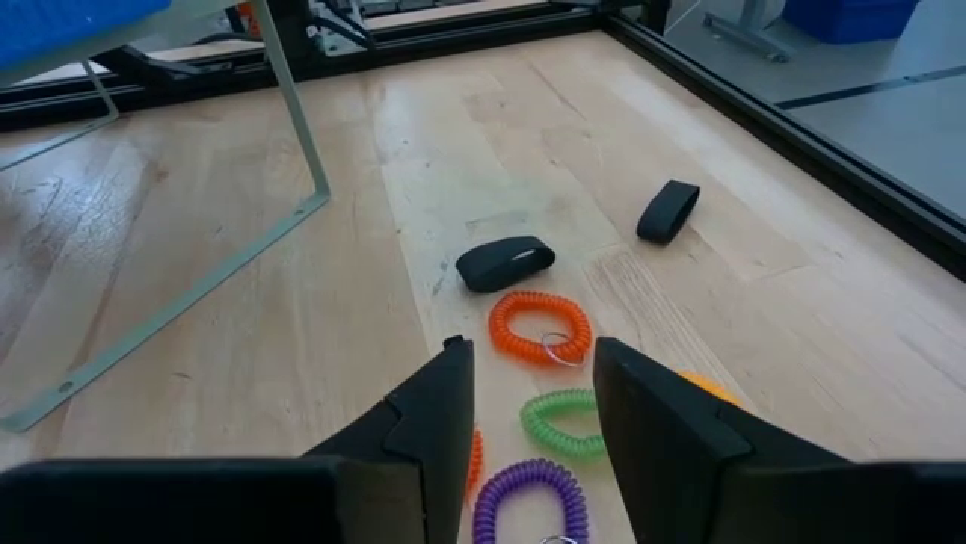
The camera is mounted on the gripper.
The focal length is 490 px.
Prompt: how far forward must the claw go to be level with the blue tray located at (41, 23)
Answer in centimetres.
Response: Looks like 11.0 cm.

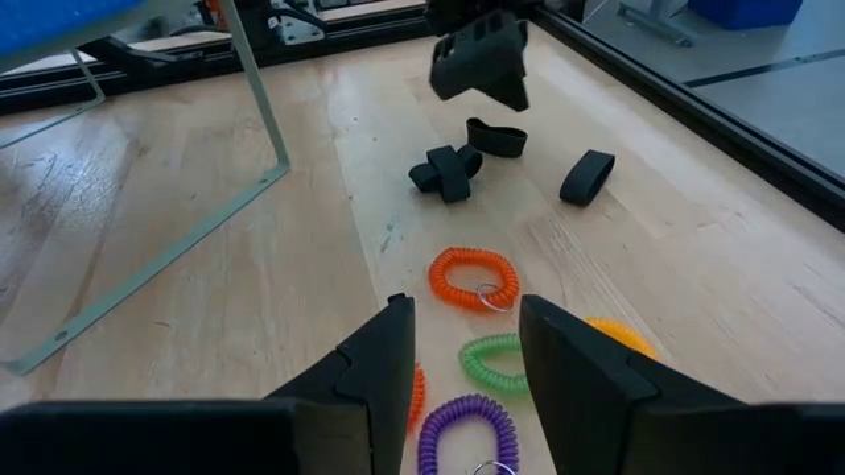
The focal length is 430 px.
Prompt: how far forward must the claw go to be level with the blue tray located at (36, 20)
Answer in centimetres.
Response: Looks like 11.0 cm.

